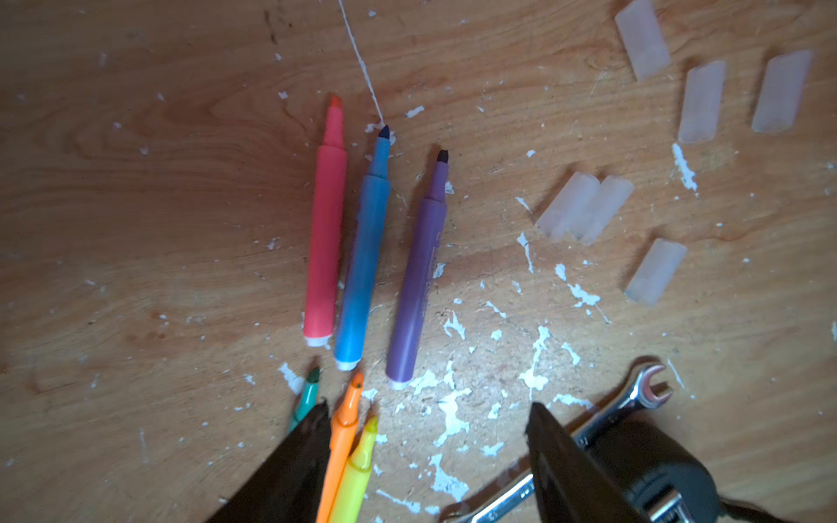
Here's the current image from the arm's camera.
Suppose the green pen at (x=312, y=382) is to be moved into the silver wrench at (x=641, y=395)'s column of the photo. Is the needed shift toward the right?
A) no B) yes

B

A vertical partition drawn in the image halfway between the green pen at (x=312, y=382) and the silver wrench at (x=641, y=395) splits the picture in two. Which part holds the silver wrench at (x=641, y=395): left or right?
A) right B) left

A

